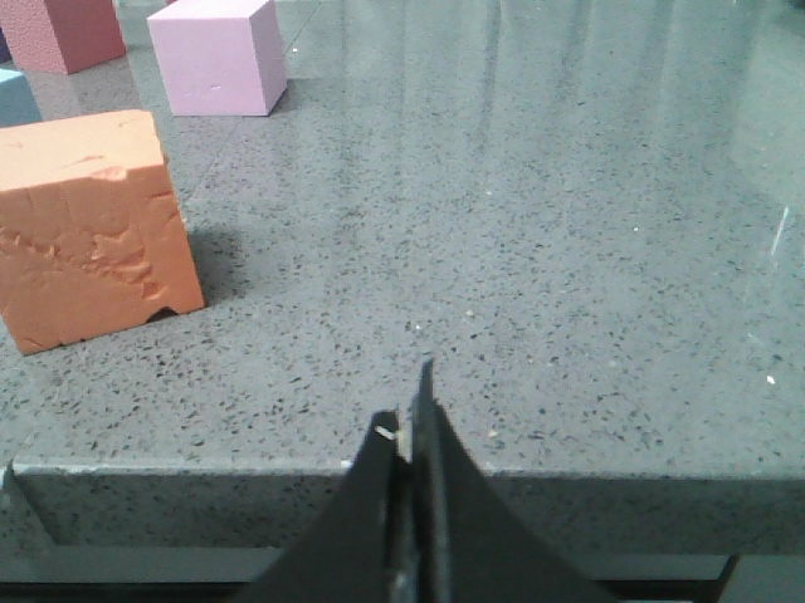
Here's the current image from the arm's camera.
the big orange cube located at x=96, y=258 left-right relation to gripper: left
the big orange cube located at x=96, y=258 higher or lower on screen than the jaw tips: higher
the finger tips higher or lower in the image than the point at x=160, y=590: higher
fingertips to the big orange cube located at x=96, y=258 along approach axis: 97mm
